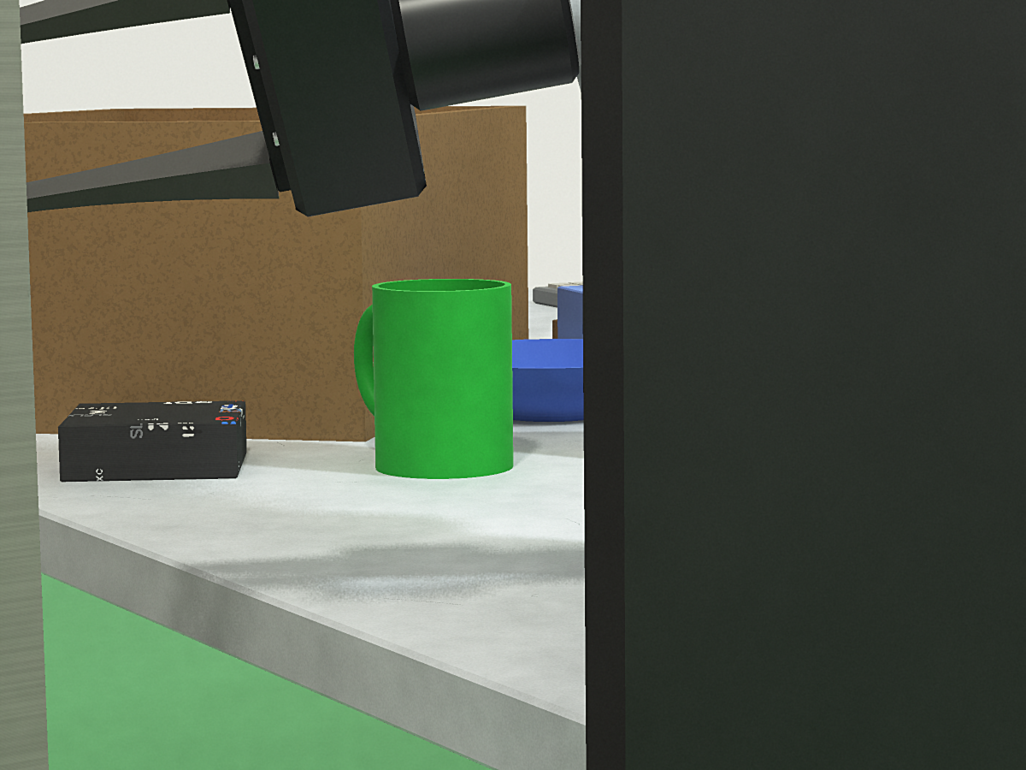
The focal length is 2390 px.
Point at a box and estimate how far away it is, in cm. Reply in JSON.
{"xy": [153, 441], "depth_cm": 115.8}
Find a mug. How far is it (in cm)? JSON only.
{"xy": [439, 376], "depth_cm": 114.8}
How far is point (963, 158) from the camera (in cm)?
74.6
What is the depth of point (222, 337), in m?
1.282
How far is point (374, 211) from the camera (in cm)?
128.0
